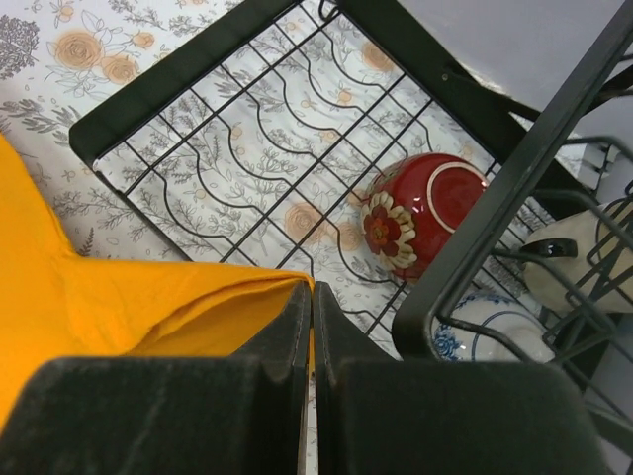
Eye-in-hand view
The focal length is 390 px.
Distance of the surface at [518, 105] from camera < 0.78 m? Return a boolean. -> True
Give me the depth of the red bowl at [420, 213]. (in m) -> About 0.286 m
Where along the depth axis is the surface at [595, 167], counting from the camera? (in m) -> About 0.431 m
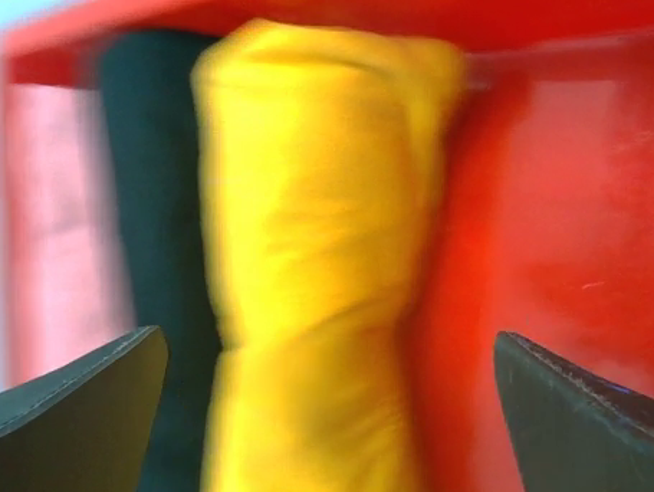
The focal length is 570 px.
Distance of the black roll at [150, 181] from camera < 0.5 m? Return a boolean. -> True
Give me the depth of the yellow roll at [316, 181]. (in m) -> About 0.178 m
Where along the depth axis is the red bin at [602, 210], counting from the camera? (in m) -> About 0.166 m
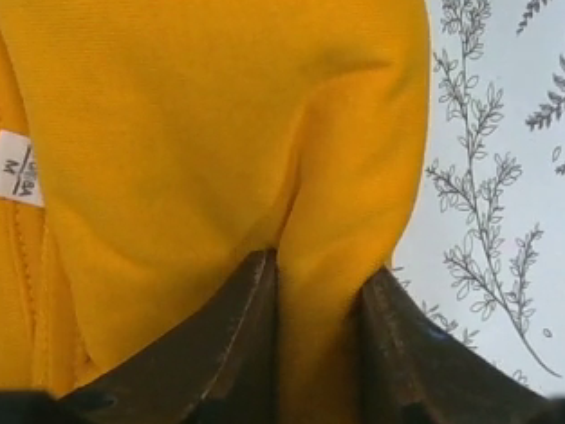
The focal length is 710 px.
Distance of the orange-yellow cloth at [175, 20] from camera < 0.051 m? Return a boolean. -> False
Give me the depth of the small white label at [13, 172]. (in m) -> About 0.145 m
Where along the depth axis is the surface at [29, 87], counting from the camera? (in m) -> About 0.126 m
